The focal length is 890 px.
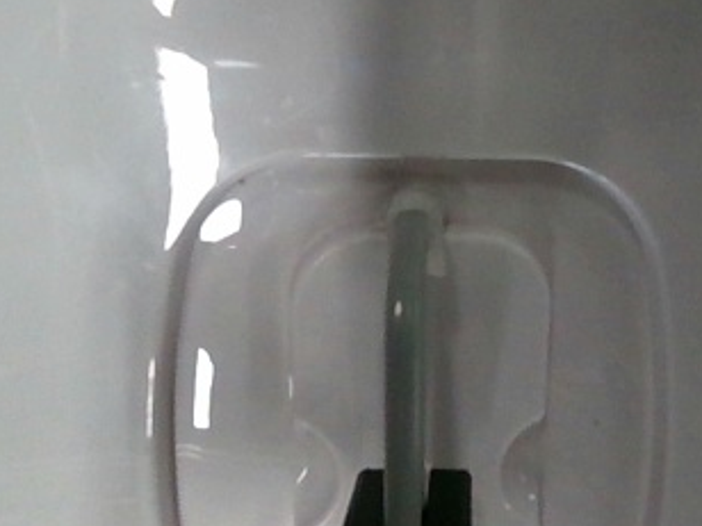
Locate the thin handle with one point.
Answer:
(415, 319)

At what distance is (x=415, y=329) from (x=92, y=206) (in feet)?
0.259

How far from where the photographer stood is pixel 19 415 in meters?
0.218

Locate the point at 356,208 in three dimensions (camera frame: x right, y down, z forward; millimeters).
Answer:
(2, -12, 201)

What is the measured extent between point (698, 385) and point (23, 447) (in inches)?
6.35

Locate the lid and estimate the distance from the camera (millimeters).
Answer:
(689, 21), 187 millimeters

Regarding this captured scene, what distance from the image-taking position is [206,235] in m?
0.206

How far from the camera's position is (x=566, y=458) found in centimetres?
21.6

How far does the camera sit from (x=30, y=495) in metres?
0.222

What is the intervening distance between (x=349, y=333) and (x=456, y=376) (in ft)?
0.090

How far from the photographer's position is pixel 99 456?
8.67 inches

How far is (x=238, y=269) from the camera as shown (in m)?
0.207

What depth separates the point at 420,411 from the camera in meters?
0.178

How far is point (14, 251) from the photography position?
0.209 meters

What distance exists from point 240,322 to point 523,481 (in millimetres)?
78

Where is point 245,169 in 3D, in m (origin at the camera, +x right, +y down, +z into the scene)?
(-0.023, -0.021, 0.201)
